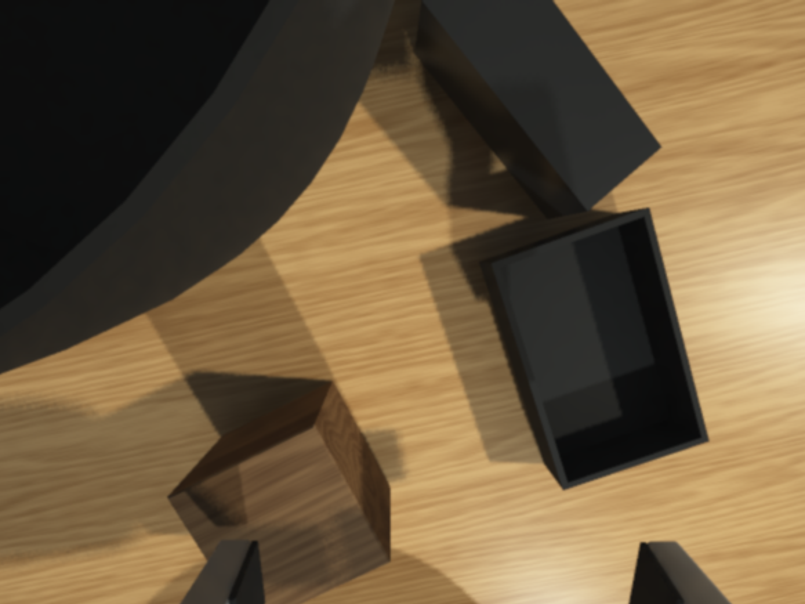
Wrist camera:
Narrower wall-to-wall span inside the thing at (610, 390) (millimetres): 44
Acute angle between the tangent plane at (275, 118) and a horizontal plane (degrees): 90
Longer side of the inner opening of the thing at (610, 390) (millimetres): 72
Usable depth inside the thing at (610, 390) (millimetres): 18
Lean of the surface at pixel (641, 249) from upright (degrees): 0
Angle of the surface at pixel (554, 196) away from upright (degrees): 0
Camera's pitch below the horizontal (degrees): 84
